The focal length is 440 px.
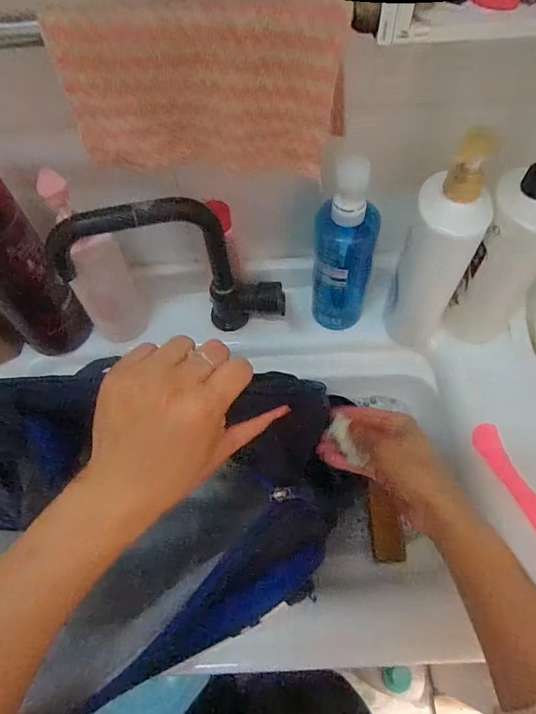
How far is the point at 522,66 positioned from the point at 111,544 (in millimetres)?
490

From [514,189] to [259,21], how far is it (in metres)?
0.29

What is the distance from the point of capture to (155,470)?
0.839 ft

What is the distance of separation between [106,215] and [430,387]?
1.452ft

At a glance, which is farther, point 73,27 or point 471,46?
point 471,46

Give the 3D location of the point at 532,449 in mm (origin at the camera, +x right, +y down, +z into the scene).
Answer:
(311, 108, 519)

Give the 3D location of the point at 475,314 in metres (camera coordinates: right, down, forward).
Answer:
(0.259, -0.053, 0.549)

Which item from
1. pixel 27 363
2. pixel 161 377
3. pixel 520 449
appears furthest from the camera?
pixel 27 363

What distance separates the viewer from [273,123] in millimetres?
354

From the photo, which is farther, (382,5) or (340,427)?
(340,427)

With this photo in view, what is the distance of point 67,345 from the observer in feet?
1.97

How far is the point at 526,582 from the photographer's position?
296 millimetres

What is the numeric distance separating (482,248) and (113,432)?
43.2 centimetres

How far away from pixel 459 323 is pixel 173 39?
44.4 centimetres

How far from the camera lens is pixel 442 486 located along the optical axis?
338mm

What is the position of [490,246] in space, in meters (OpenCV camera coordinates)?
(0.238, -0.118, 0.470)

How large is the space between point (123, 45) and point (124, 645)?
40.9cm

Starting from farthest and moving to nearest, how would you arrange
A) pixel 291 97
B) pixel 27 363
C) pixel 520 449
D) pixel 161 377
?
pixel 27 363 > pixel 520 449 > pixel 291 97 > pixel 161 377

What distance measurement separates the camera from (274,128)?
35.8 cm

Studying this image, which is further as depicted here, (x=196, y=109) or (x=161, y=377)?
(x=196, y=109)

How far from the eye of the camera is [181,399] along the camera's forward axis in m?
0.25

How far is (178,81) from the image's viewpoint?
1.055 ft

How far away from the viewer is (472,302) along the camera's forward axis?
1.760 feet
